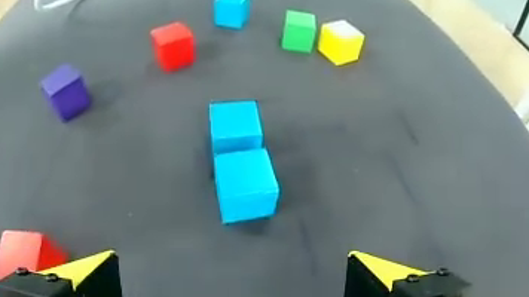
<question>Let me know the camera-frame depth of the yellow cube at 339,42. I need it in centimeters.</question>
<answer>27.1 centimeters</answer>
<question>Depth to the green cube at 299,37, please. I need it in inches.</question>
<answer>11.3 inches</answer>
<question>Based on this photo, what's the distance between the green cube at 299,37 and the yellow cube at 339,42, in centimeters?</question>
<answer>4.0 centimeters</answer>
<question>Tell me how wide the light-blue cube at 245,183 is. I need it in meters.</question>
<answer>0.031 meters</answer>
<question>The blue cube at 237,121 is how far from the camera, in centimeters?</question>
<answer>19.3 centimeters</answer>
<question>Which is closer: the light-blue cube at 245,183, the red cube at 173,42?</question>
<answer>The light-blue cube</answer>
